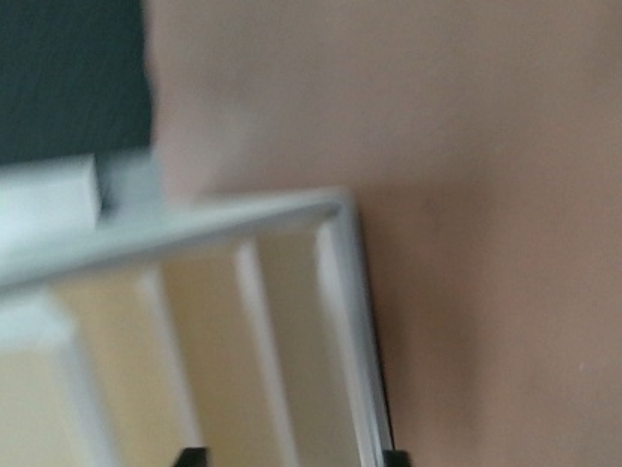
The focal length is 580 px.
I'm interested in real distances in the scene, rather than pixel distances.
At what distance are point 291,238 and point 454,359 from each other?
14.0 centimetres

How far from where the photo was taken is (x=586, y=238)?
0.888 feet

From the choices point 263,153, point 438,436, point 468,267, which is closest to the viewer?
point 468,267

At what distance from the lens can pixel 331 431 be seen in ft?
1.498

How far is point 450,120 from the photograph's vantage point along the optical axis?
1.080 feet

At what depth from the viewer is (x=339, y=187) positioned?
1.435 ft

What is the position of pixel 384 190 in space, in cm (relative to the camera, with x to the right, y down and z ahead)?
(4.9, -2.8, 39.2)

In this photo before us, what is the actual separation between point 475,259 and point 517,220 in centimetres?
4.0

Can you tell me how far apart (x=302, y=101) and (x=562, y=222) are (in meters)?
0.239

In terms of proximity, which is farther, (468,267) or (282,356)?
(282,356)

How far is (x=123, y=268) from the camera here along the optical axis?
13.31 inches

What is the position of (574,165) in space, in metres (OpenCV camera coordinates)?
(0.123, -0.032, 0.269)

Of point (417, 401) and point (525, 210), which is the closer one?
point (525, 210)

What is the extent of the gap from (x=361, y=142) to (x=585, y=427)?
0.225 meters

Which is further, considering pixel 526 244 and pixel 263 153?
pixel 263 153

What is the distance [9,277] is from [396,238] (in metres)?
0.234

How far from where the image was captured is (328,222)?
0.419m

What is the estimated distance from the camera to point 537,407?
0.315 meters

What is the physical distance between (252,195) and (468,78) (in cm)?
29.1

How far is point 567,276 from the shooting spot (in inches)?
11.14

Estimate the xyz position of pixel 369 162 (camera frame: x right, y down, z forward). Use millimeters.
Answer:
(40, -48, 400)

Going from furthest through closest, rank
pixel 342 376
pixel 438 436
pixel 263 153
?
pixel 263 153 > pixel 342 376 > pixel 438 436

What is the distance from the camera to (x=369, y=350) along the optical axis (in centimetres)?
43.9
